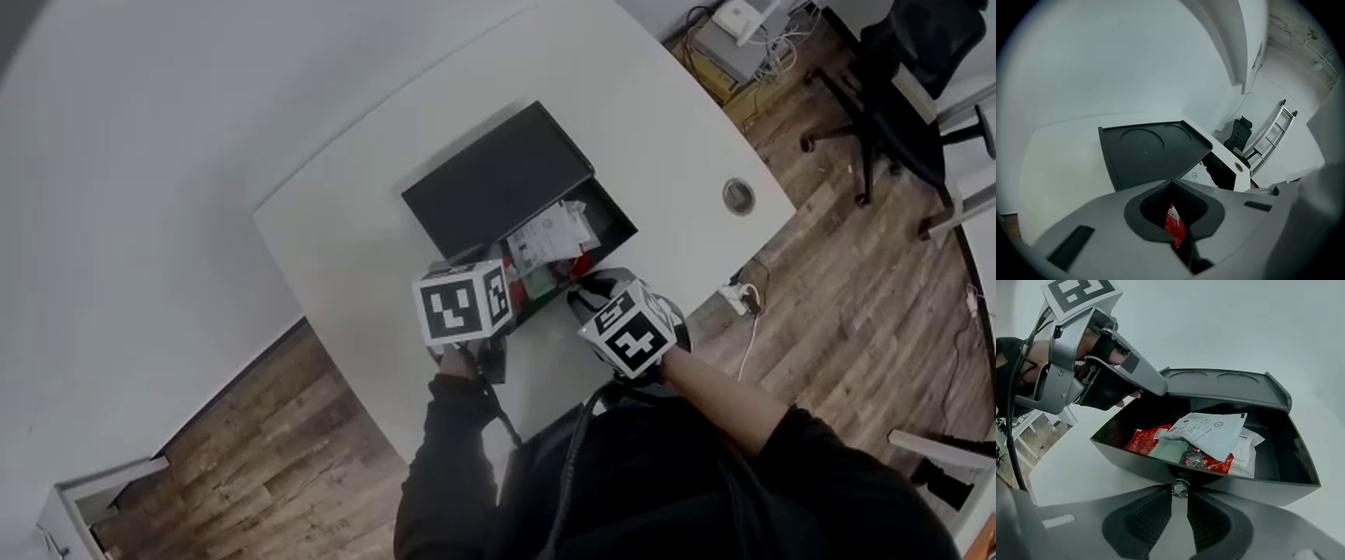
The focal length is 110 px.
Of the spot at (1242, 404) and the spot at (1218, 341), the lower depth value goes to the spot at (1242, 404).
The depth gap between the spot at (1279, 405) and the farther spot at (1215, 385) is 6.7 centimeters.
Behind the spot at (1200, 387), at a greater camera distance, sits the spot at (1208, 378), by 3.0 centimeters.
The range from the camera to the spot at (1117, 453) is 12.8 centimeters.
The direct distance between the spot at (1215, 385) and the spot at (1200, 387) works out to 2.6 centimeters.
